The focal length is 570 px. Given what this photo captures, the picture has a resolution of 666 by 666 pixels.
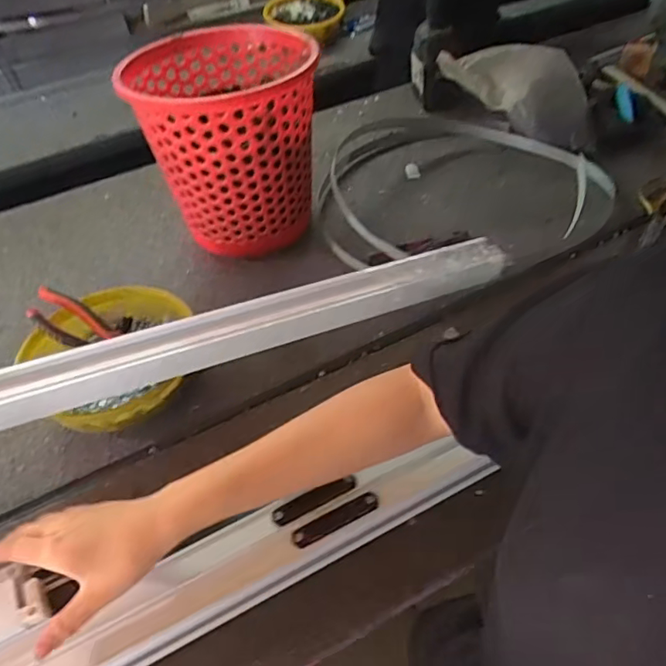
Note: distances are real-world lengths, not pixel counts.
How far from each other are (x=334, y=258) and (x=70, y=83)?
1183mm

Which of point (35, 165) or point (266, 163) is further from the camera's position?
point (35, 165)

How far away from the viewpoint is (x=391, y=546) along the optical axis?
51.2 centimetres

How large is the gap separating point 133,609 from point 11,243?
2.171 feet

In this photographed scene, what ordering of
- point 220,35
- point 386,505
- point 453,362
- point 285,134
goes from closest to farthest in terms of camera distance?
point 453,362
point 386,505
point 285,134
point 220,35

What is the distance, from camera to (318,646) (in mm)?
460

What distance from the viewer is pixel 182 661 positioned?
0.459m

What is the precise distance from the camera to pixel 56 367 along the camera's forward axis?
0.534 meters

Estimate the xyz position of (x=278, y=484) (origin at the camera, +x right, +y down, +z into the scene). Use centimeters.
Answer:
(-4.3, 12.0, 45.0)

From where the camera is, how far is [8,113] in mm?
1473

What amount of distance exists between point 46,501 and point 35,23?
5.054 feet

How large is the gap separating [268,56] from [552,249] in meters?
0.470

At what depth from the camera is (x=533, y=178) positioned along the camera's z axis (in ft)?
2.899

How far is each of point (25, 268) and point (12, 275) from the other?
0.019 meters

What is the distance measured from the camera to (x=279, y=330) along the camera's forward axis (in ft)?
1.943

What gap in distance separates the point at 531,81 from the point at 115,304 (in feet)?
2.326

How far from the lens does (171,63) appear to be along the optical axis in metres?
0.779

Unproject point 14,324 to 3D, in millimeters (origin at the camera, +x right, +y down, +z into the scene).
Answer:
(-423, -12, 756)

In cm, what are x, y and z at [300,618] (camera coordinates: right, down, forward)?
(-2.7, 23.7, 47.4)

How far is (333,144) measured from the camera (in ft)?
3.529

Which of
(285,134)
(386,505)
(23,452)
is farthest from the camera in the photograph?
(285,134)

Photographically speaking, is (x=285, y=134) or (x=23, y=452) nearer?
(x=23, y=452)

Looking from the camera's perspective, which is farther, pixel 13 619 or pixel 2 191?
pixel 2 191
